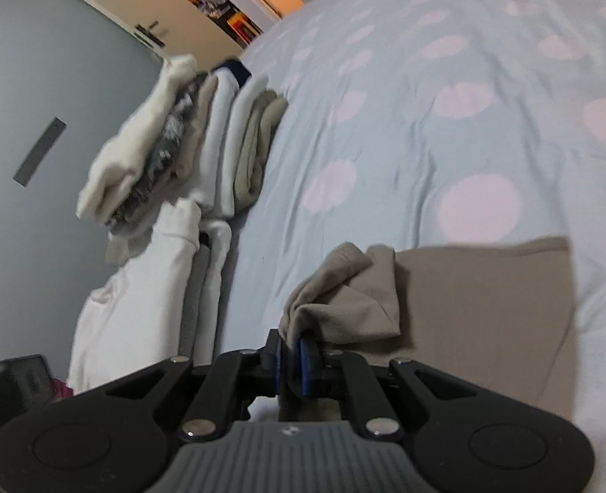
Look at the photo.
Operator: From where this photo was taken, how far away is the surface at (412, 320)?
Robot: 0.176 m.
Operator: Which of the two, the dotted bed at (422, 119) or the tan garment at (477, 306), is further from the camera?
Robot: The dotted bed.
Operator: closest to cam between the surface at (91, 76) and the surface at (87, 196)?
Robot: The surface at (87, 196).
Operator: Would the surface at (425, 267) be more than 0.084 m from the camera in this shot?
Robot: Yes.
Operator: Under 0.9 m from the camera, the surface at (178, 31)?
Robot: No.
